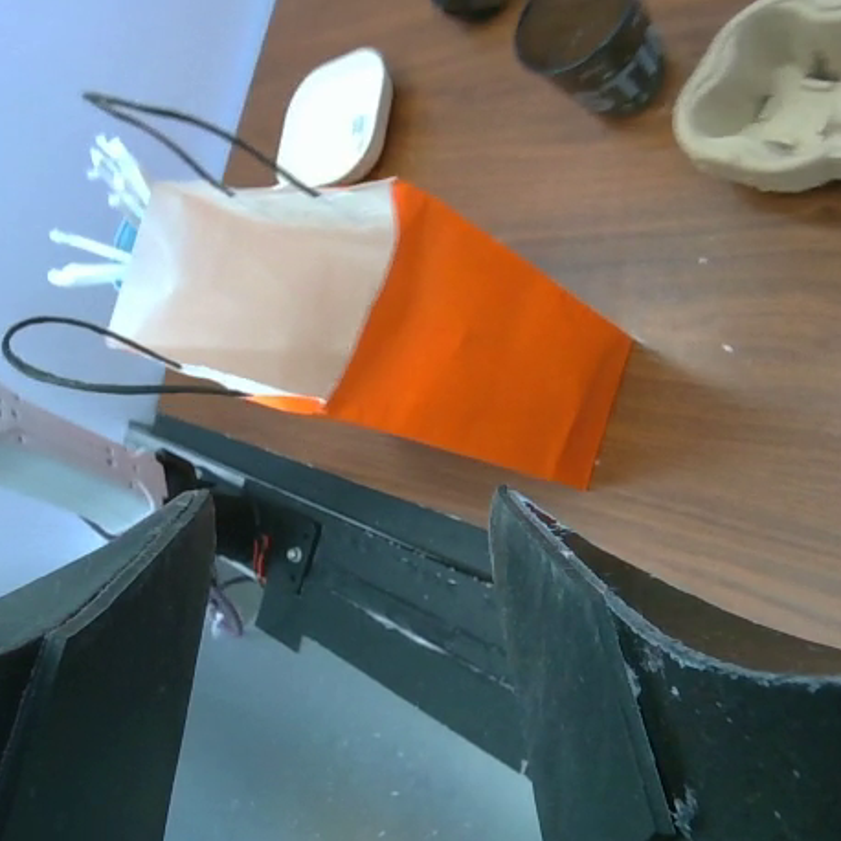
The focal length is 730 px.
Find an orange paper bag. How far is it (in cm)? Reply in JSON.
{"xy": [360, 305], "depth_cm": 31.7}
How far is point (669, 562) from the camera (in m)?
0.46
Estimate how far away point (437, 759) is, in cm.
53.4
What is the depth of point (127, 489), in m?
0.58
